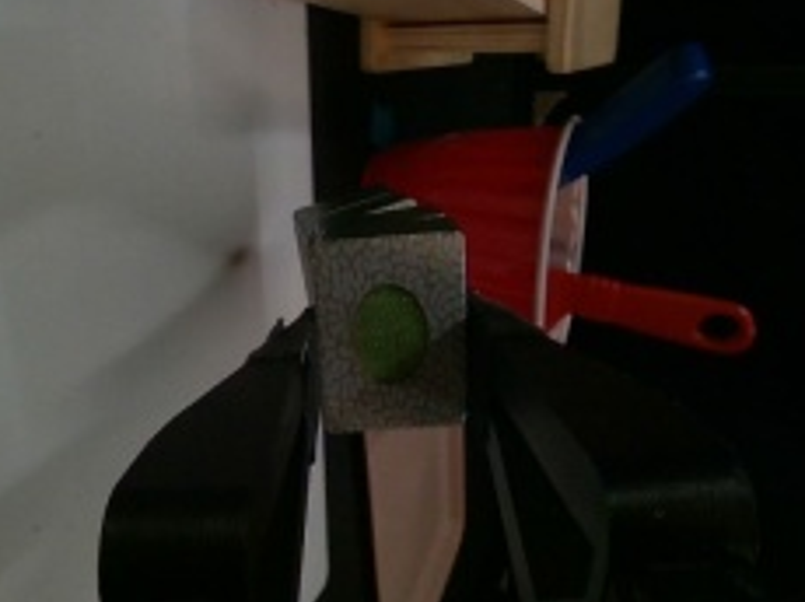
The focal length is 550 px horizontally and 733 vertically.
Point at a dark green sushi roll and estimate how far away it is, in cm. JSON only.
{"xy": [390, 320], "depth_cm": 12.8}
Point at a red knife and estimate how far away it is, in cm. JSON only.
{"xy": [666, 320], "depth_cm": 28.9}
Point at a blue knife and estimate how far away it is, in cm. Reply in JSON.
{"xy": [631, 99], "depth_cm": 27.2}
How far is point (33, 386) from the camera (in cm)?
16.5
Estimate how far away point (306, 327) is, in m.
0.126
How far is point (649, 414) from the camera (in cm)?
8.3
